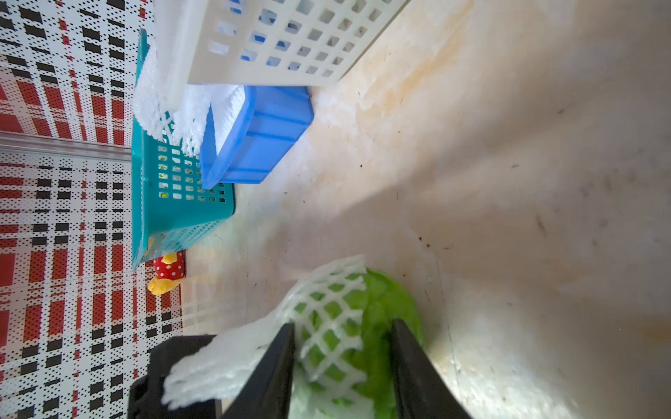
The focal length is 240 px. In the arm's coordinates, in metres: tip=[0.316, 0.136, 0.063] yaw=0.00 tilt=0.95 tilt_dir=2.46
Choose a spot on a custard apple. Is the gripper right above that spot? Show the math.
Custard apple: pixel (389, 304)
Going straight down, the gripper lands at: (339, 339)
Error right in the picture ≈ 0.011 m
Error up in the picture ≈ 0.011 m
Picture right, in the arm's axes = (cos(yaw), sin(yaw)) = (cos(0.00), sin(0.00)) = (1.000, 0.000)
Picture up, in the arm's axes = (-sin(yaw), cos(yaw)) = (0.000, 1.000)
Move = error right × picture right + error up × picture up = 0.011 × (1.000, 0.000) + 0.011 × (0.000, 1.000) = (0.011, 0.011) m
New position = tip + move = (0.316, 0.136) + (0.011, 0.011) = (0.327, 0.147) m
Length of the move = √(0.011² + 0.011²) = 0.016 m
Lined up (within 0.02 m)? 0.016 < 0.02, so yes
